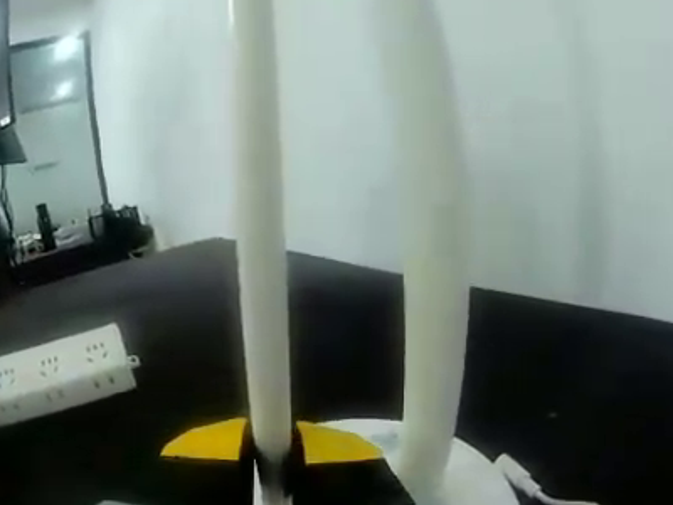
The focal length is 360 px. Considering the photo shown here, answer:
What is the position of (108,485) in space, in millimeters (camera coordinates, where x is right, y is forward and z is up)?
(-118, 133, -129)

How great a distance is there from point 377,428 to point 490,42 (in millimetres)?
357

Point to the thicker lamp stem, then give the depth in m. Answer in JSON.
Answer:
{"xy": [423, 224], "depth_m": 0.086}

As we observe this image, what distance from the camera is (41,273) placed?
1.040 metres

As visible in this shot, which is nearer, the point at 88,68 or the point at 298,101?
the point at 298,101

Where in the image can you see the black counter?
(640,408)

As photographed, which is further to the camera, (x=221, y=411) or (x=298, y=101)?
(x=298, y=101)

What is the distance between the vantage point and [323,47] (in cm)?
45.5

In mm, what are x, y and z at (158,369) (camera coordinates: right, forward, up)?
(-146, 261, -100)

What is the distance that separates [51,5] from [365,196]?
269.4 centimetres

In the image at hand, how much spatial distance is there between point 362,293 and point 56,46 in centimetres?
300.7

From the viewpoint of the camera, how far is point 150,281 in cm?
52.4

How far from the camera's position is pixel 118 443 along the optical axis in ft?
0.553

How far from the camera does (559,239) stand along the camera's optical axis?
30.7 centimetres

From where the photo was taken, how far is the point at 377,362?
258 millimetres

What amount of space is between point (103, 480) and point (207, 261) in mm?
504

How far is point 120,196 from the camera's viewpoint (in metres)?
1.845

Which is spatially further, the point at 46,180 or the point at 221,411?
the point at 46,180

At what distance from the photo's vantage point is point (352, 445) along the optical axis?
9.2 cm
